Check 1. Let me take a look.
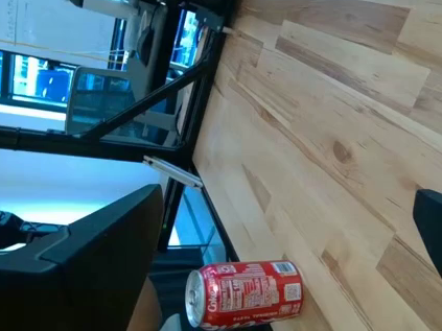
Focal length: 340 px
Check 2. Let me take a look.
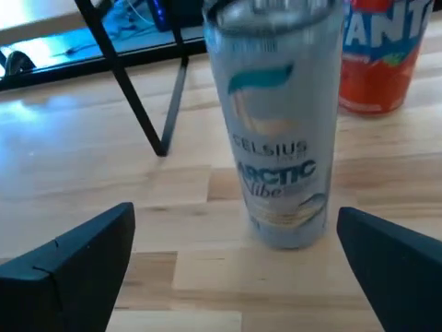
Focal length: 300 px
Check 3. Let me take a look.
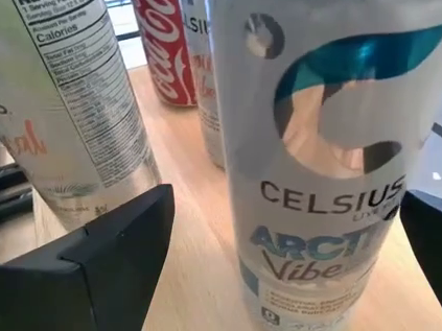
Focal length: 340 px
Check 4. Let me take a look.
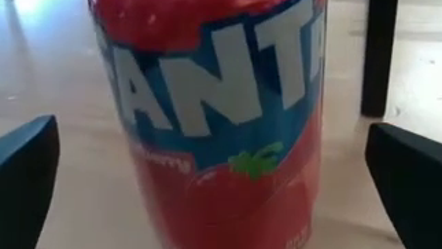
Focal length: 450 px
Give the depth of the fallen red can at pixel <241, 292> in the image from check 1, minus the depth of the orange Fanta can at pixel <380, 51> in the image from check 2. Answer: 11.6cm
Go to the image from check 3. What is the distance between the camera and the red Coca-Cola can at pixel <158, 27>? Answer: 22.8cm
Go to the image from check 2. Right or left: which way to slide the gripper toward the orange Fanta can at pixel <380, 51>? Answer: right
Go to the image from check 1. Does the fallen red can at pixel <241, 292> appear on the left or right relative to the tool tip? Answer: left
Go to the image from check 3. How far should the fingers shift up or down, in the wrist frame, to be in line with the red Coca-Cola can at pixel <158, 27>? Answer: up: 4.9cm
